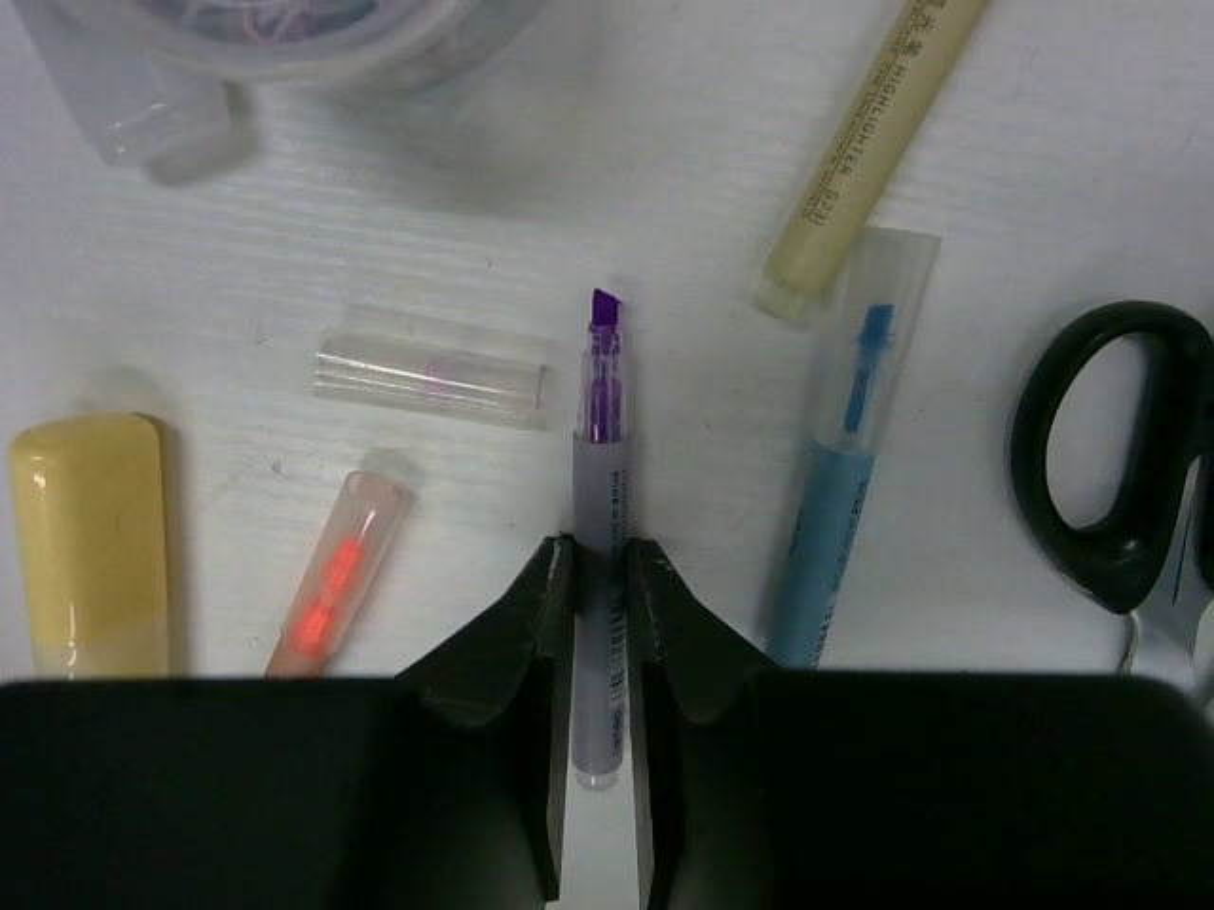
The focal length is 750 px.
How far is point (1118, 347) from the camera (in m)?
0.131
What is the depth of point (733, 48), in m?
0.118
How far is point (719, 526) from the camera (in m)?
0.147
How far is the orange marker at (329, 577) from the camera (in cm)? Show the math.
True span ≈ 1.2 cm
Endpoints: (308, 567), (365, 594)
Span in the image = √((365 − 308)² + (594 − 567)²) = 63 px
Depth = focal length × true span ÷ span in the image = 750 × 1.2 ÷ 63 = 14.3 cm
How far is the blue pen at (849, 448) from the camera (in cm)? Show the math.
True span ≈ 1.1 cm
Endpoints: (814, 438), (876, 456)
Span in the image = √((876 − 814)² + (456 − 438)²) = 65 px
Depth = focal length × true span ÷ span in the image = 750 × 1.1 ÷ 65 = 12.7 cm
